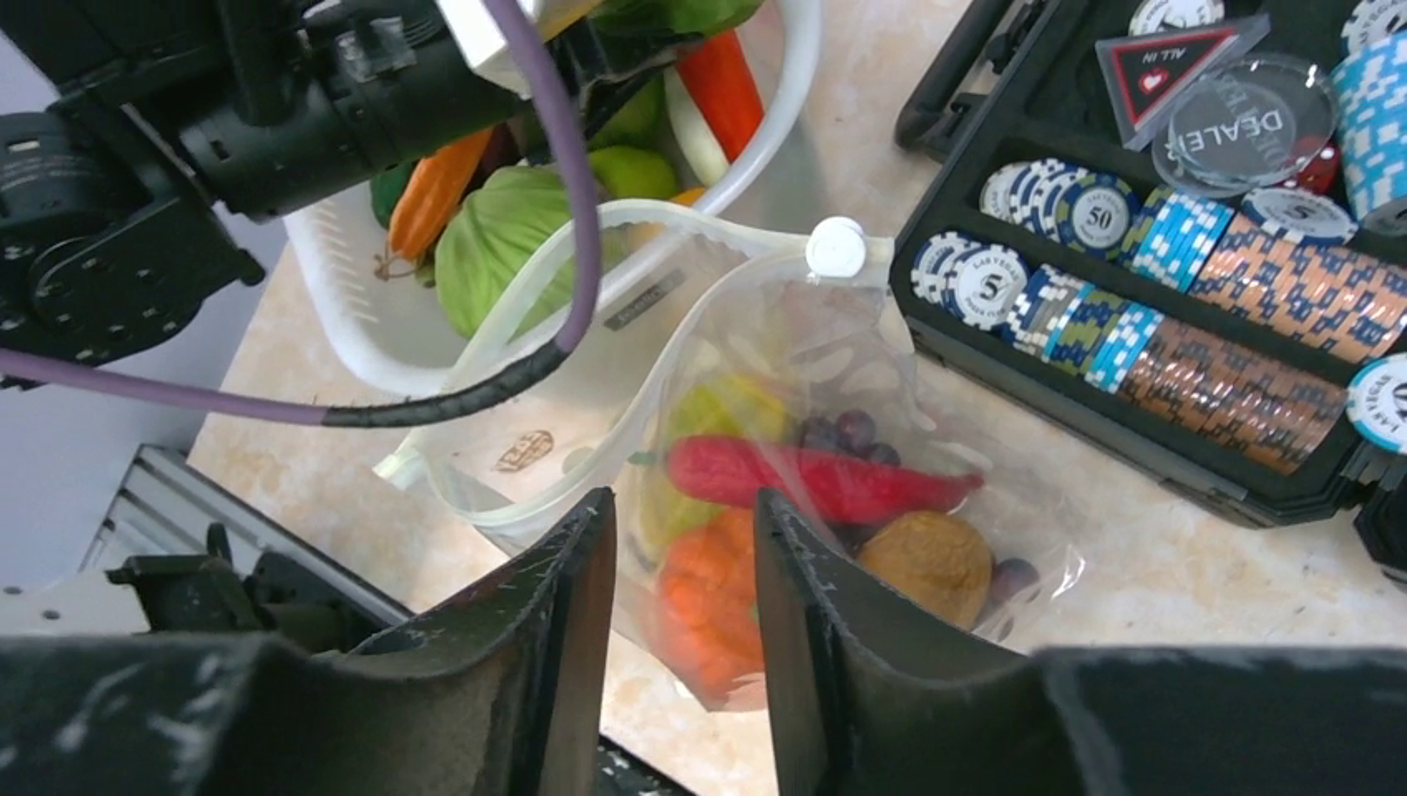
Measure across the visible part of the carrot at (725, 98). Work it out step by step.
Physical size ~ 3.1 cm
Edge pixels: (701, 112), (753, 82)
Size in the image = sqrt((753 - 701)**2 + (112 - 82)**2) = 60 px
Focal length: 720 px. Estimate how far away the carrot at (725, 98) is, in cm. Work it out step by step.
Depth = focal length * physical size / size in the image = 720 * 3.1 / 60 = 37.2 cm
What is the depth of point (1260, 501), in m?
0.277
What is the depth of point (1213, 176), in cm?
29.9
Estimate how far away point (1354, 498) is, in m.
0.273
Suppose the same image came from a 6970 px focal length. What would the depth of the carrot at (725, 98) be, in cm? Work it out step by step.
Depth = focal length * physical size / size in the image = 6970 * 3.1 / 60 = 360.1 cm
